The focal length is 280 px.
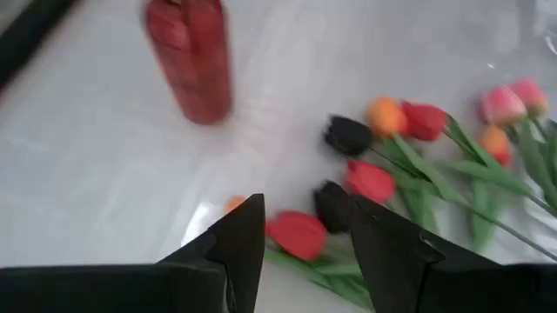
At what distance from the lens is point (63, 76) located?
0.27 m

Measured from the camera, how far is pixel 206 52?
0.606 feet

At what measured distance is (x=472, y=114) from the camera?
31.9 centimetres

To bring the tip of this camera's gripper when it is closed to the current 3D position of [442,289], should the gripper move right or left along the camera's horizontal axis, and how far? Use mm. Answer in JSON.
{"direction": "right", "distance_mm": 21}

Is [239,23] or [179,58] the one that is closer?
[179,58]

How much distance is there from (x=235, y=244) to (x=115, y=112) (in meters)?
0.26

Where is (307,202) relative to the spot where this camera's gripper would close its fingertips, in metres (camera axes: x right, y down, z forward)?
(0.015, 0.022, 0.158)

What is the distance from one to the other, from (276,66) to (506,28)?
1.022 feet

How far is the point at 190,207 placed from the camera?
25.3 centimetres

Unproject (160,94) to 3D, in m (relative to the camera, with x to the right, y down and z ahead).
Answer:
(-0.120, -0.064, 0.279)

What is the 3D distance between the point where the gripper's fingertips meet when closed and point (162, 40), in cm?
13.5

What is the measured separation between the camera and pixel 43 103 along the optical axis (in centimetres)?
26.2

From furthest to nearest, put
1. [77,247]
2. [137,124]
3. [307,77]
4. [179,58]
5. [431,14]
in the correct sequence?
[431,14] → [307,77] → [137,124] → [77,247] → [179,58]

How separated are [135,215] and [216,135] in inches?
3.99

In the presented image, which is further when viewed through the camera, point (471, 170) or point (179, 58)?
point (471, 170)

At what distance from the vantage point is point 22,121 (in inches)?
10.03

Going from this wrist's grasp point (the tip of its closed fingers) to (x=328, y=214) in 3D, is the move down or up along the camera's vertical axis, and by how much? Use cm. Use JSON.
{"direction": "down", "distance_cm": 2.8}

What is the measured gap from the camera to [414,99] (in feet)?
1.03

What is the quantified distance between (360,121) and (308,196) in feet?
0.33

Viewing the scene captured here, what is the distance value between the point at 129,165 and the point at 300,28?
0.23 meters

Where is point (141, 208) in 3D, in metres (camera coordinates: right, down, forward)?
(-0.124, 0.043, 0.248)

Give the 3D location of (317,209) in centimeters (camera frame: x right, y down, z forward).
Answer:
(3.1, 4.4, 24.7)

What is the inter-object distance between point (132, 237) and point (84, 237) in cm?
3.9

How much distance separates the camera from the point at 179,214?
251 millimetres

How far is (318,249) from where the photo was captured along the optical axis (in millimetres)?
227

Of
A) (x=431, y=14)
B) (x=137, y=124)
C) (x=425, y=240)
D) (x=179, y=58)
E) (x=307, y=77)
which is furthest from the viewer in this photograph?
(x=431, y=14)

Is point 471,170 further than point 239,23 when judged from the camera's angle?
No
